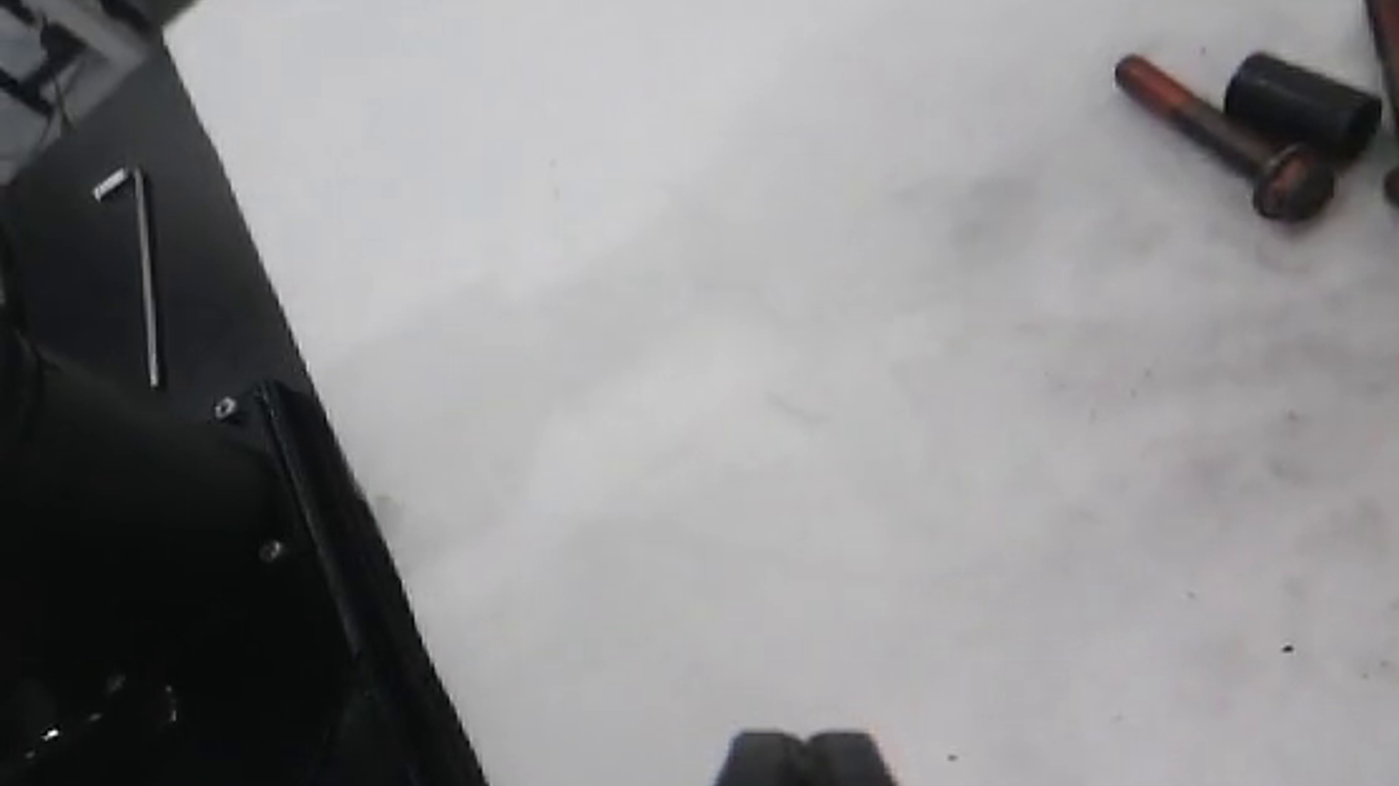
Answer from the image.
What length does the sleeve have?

Best guess, 1.5 in.

